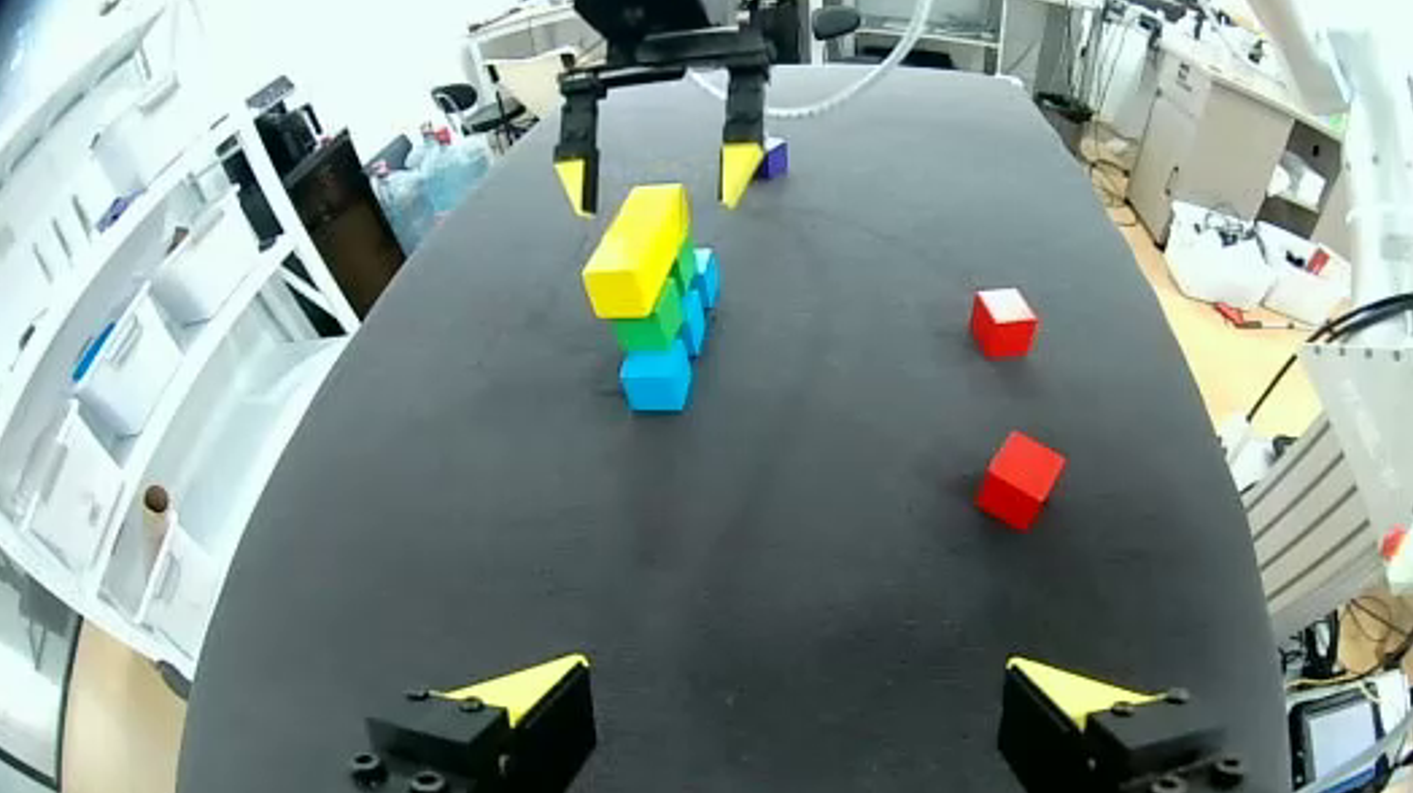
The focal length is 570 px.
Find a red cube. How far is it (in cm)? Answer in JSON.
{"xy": [1023, 473], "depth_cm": 25.1}
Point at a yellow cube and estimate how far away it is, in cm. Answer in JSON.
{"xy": [626, 271], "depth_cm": 25.6}
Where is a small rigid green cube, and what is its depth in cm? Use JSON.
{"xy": [651, 333], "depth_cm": 29.0}
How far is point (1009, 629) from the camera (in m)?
0.24
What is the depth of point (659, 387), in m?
0.30
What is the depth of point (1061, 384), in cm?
32.2
